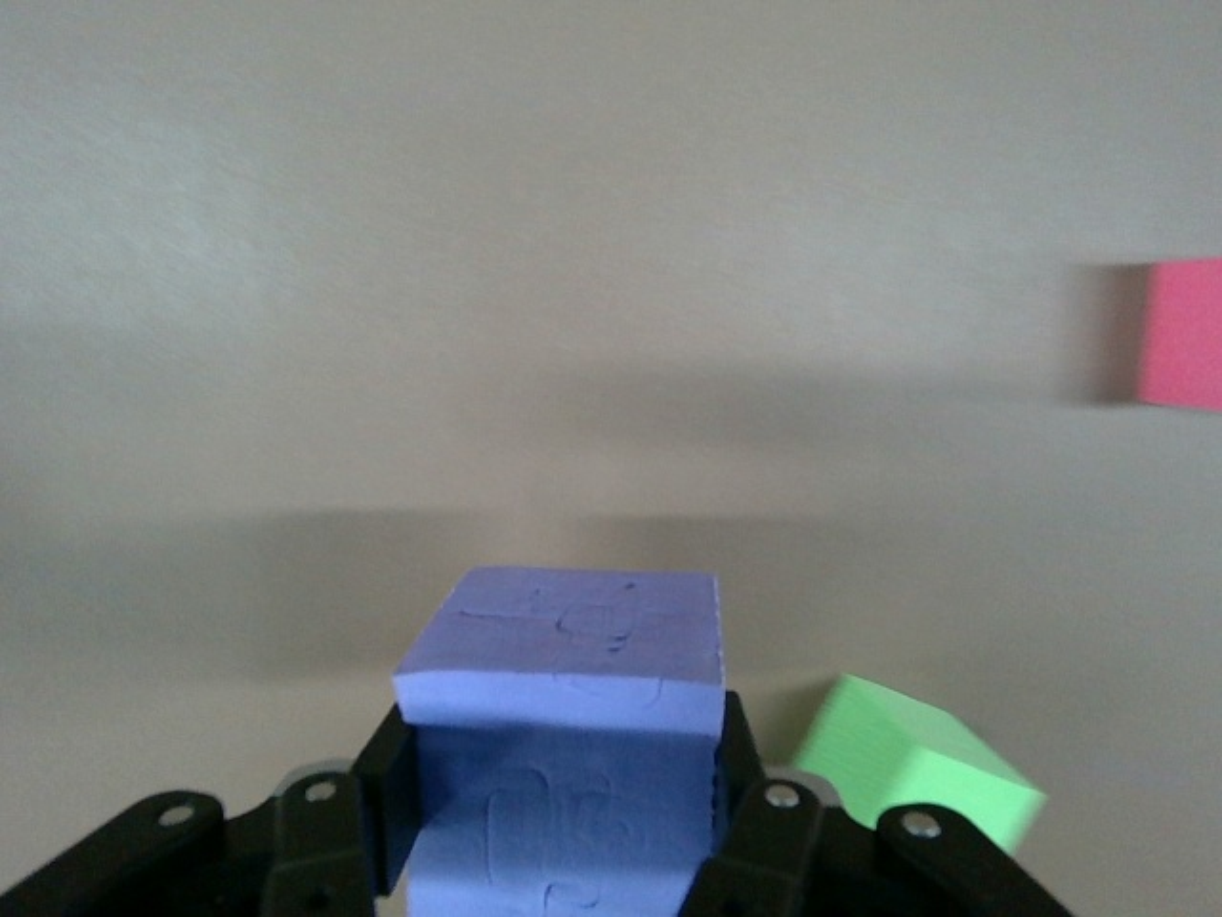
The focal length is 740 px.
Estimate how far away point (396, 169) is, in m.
0.26
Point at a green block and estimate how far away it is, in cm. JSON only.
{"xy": [888, 749], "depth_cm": 28.3}
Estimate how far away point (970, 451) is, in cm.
32.1
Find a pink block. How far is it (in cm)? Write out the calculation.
Position in the image: (1180, 354)
Endpoints: (1179, 262), (1179, 405)
Size in the image = 405 - 262 = 143 px
Physical size ≈ 5.8 cm
Depth = focal length · physical size / size in the image = 740 · 5.8 / 143 = 30.0 cm
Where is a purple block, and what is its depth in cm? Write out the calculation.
Position in the image: (562, 692)
Endpoints: (419, 742), (716, 742)
Size in the image = 716 - 419 = 297 px
Physical size ≈ 5.2 cm
Depth = focal length · physical size / size in the image = 740 · 5.2 / 297 = 13.0 cm
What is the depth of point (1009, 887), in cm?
9.2
